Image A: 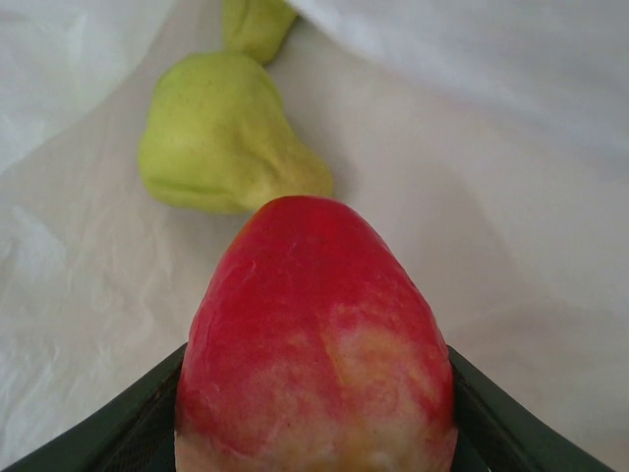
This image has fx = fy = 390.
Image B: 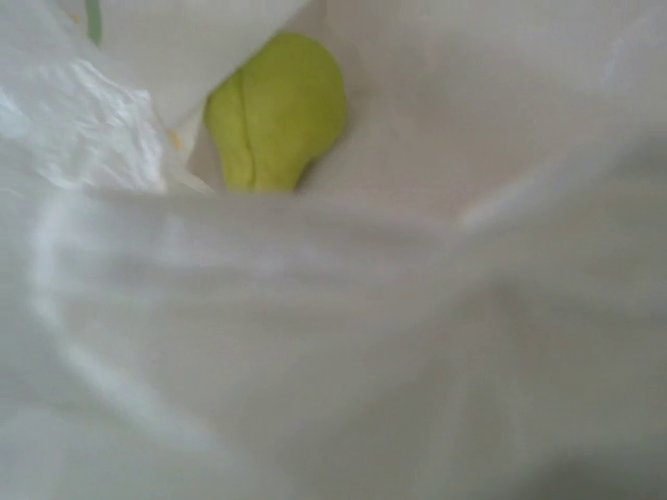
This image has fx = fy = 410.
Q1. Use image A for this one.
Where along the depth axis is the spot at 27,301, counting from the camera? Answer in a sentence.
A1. The spot at 27,301 is at a depth of 25.2 centimetres.

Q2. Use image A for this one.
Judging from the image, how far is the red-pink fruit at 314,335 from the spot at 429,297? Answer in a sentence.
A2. Between the red-pink fruit at 314,335 and the spot at 429,297, the distance is 10.1 centimetres.

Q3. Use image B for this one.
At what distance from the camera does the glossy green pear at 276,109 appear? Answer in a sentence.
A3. The scene depth at the glossy green pear at 276,109 is 19.2 centimetres.

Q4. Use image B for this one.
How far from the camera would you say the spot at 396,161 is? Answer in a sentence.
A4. The distance from the camera to the spot at 396,161 is 19.8 centimetres.

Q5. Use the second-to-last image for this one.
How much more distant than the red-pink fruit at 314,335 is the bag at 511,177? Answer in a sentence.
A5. The depth gap between the red-pink fruit at 314,335 and the farther bag at 511,177 is 8.8 centimetres.

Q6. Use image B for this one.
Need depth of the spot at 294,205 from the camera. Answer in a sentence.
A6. Measured from the camera, the spot at 294,205 is 21.6 centimetres away.

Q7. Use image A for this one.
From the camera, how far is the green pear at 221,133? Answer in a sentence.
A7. The z-distance from the camera to the green pear at 221,133 is 14.7 centimetres.

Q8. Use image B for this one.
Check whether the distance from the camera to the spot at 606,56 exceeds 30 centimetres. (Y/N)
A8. N

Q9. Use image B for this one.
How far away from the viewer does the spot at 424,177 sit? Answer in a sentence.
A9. Along the camera's viewing axis, the spot at 424,177 is 19.2 centimetres out.

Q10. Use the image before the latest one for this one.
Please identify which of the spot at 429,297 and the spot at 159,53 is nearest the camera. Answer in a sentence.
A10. Of the spot at 429,297 and the spot at 159,53, the lower depth value goes to the spot at 429,297.

